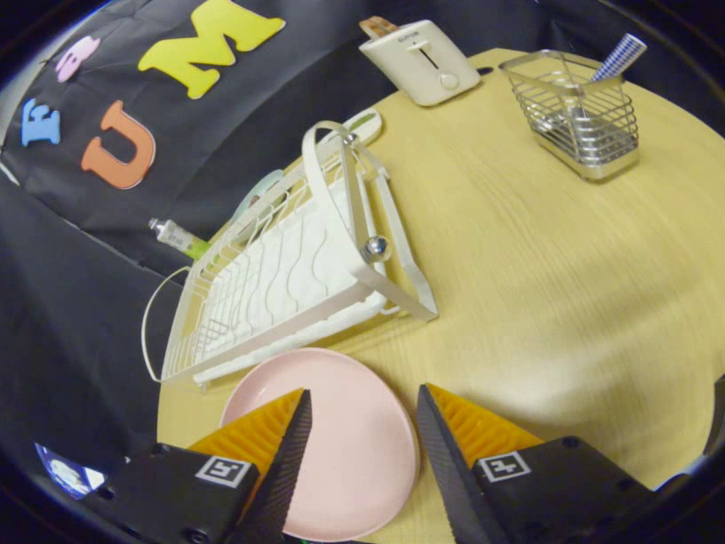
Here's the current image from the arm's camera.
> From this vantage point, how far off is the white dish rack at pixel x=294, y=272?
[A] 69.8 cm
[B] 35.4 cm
[B]
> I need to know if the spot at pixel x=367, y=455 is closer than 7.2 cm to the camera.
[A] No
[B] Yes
[A]
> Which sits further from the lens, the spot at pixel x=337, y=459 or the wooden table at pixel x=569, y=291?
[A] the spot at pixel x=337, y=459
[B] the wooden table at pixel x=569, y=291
[A]
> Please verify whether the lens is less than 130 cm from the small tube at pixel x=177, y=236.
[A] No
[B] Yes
[B]
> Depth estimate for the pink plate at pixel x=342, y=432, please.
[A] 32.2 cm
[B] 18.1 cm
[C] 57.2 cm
[B]
